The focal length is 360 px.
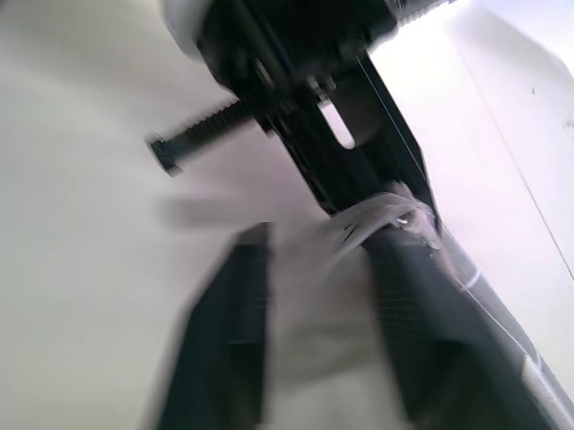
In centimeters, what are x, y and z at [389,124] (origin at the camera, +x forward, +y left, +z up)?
(11.5, -3.5, 2.9)

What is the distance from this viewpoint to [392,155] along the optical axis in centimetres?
11.4

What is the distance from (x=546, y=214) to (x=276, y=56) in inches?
11.87

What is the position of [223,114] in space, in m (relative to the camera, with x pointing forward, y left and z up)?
(0.117, 0.020, 0.033)

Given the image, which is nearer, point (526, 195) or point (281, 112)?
point (281, 112)

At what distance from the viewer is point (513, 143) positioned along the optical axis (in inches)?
13.01

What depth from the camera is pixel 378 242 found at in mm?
83

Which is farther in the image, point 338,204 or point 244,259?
point 338,204

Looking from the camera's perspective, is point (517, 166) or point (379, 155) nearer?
point (379, 155)

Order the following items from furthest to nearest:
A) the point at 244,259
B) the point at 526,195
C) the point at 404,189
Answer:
the point at 526,195 > the point at 404,189 > the point at 244,259

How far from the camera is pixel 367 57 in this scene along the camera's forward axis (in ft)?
0.367

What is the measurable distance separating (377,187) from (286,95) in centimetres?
4.0

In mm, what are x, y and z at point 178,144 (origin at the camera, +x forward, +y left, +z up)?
(115, 34, 23)

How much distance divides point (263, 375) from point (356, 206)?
2.07 inches

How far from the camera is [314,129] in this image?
4.45 inches

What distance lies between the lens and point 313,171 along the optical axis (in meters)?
0.117

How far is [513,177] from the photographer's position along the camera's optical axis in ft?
0.968

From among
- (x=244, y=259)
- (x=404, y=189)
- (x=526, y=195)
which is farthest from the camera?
(x=526, y=195)

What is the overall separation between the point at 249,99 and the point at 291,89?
0.020 metres

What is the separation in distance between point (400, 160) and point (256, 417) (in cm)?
8.5

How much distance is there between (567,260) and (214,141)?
0.292m

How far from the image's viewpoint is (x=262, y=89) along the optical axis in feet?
0.355

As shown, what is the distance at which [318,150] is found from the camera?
114 mm
